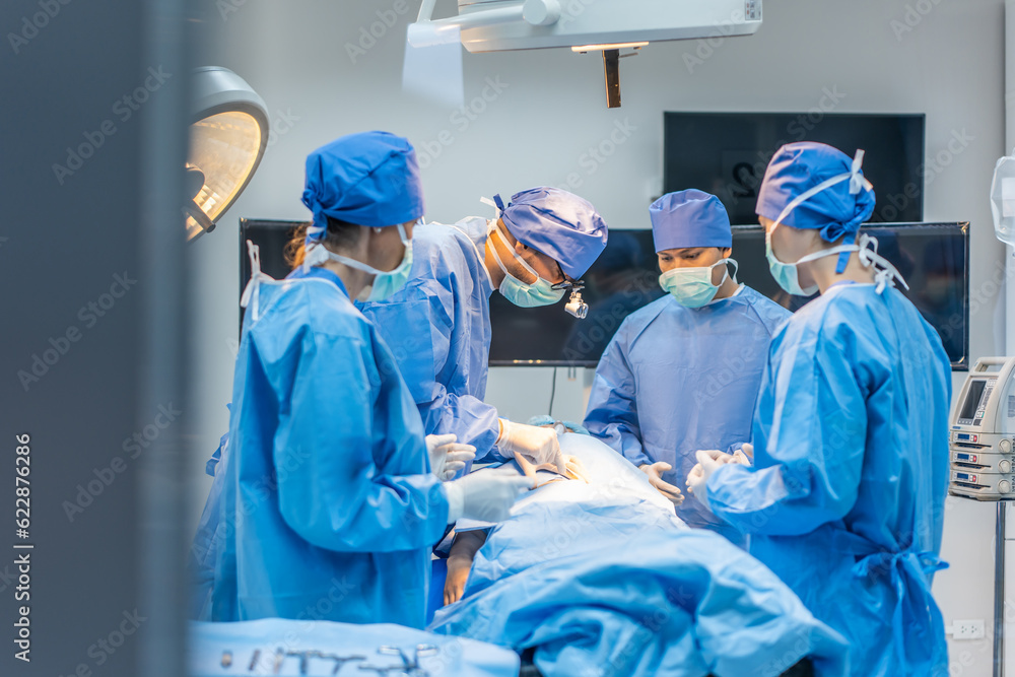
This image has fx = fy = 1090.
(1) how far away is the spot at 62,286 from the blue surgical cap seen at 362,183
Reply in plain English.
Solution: They're about 1.8 feet apart.
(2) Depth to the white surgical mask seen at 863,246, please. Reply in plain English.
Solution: Somewhere near 7.1 feet.
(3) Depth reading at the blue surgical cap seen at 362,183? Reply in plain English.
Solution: Maybe 6.5 feet.
